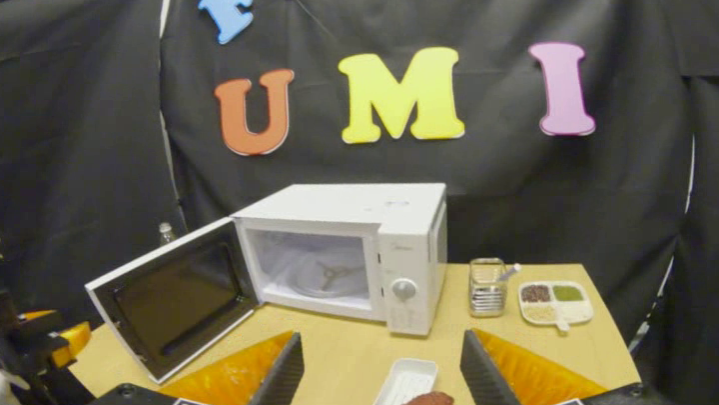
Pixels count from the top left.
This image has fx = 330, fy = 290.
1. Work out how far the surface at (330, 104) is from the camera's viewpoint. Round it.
about 92 centimeters
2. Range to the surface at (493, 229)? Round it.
about 85 centimeters
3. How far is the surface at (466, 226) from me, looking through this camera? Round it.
about 88 centimeters
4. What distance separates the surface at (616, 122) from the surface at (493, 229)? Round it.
about 51 centimeters
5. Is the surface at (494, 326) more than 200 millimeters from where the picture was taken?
yes
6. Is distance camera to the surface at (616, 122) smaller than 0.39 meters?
no
